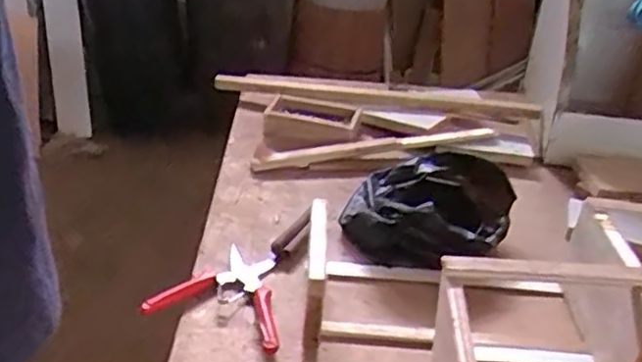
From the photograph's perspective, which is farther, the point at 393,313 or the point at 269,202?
the point at 269,202

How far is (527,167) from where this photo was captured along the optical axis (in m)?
0.972

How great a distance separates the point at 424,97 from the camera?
43.76 inches

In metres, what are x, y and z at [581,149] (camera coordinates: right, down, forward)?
(0.371, -0.045, 0.981)

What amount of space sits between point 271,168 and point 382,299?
0.280m

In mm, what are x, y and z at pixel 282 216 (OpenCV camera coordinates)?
(-48, 44, 849)

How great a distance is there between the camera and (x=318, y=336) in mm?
662

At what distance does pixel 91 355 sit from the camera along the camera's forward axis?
1429 millimetres

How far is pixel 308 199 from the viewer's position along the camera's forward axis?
864mm

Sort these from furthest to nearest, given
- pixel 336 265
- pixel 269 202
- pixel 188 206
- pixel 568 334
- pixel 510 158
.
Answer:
pixel 188 206 > pixel 510 158 > pixel 269 202 > pixel 336 265 > pixel 568 334

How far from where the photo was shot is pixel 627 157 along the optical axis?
0.936 m

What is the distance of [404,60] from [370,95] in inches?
55.02

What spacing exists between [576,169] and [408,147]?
0.257 m

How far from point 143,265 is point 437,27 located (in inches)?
49.91

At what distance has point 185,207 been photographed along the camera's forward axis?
1.493 meters

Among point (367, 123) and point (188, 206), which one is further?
point (188, 206)

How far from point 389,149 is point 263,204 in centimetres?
20.4

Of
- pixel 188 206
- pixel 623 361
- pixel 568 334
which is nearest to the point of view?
pixel 623 361

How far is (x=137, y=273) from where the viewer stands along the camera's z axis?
1508mm

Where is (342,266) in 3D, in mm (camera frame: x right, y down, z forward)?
(25, 98, 786)

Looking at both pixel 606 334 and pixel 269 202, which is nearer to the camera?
pixel 606 334

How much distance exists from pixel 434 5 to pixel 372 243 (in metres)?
1.580

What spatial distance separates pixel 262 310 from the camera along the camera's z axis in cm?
69.7
